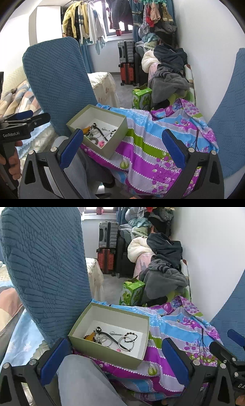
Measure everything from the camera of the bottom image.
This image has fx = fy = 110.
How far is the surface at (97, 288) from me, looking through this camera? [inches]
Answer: Maybe 33.9 inches.
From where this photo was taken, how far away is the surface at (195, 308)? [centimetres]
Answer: 67.7 centimetres.
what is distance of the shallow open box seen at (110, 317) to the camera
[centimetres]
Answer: The camera is 46.0 centimetres from the shallow open box seen at (110, 317).
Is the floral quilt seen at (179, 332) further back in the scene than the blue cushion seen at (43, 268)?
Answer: yep
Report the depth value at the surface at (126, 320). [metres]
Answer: Around 0.448 metres.
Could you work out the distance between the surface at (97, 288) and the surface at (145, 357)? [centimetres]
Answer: 64.9 centimetres or so.
